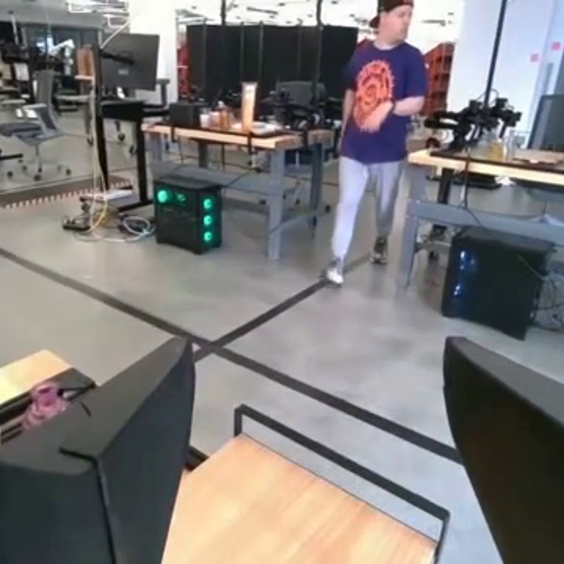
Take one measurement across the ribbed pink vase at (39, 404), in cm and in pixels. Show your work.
Physical size ~ 4.6 cm
Edges: (24, 413), (58, 394)
Size in the image = sqrt((58 - 24)**2 + (413 - 394)**2) = 39 px
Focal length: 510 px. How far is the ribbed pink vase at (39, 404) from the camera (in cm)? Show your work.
Distance from the camera = focal length * physical size / size in the image = 510 * 4.6 / 39 = 60.2 cm
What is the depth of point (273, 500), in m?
0.416
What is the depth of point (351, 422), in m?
2.040
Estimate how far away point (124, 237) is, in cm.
408.4
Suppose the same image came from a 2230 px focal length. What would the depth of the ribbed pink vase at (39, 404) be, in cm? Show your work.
Distance from the camera = focal length * physical size / size in the image = 2230 * 4.6 / 39 = 263.0 cm
